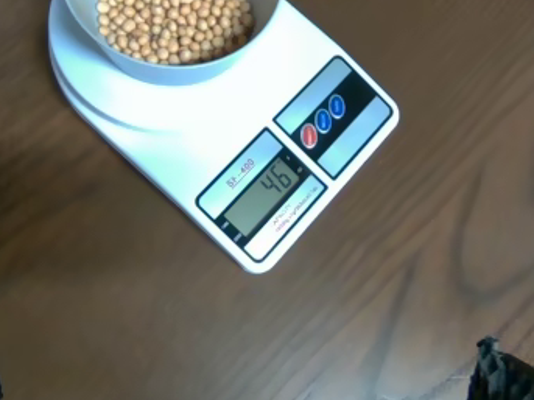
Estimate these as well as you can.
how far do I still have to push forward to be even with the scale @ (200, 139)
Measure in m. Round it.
Around 0.23 metres to go.
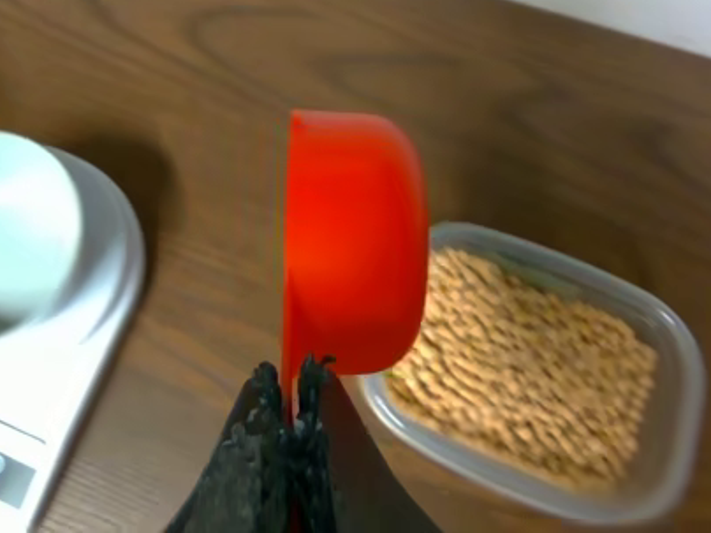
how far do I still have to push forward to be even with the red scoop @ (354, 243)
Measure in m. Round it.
Around 0.02 metres to go.
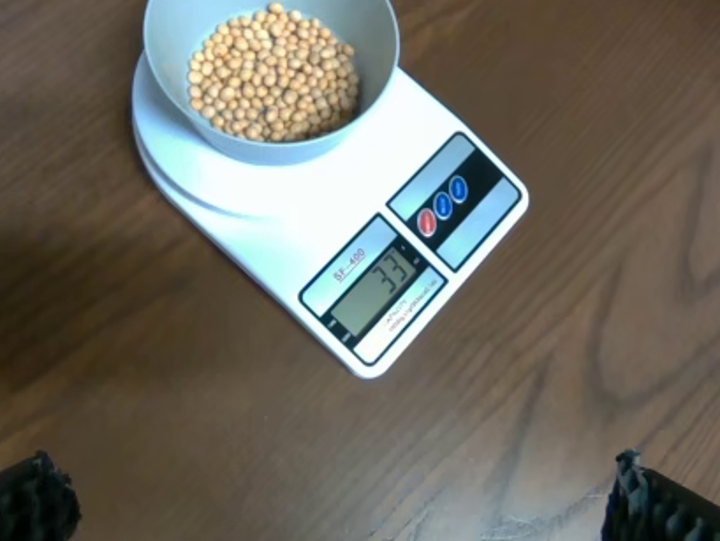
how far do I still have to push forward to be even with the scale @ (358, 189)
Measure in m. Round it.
Around 0.24 metres to go.
